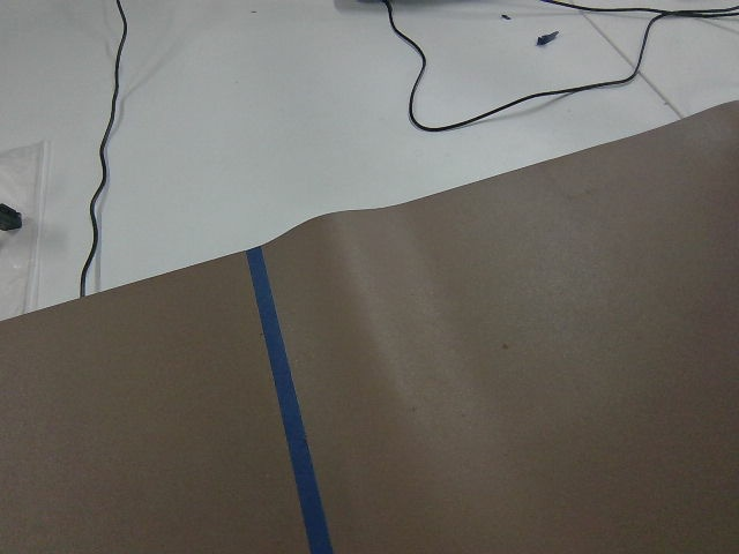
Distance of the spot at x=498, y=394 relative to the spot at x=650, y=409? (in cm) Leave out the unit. 7.5
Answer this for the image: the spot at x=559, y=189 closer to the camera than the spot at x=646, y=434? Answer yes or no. No.
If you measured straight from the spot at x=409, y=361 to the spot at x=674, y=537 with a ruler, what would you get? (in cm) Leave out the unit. 14.5
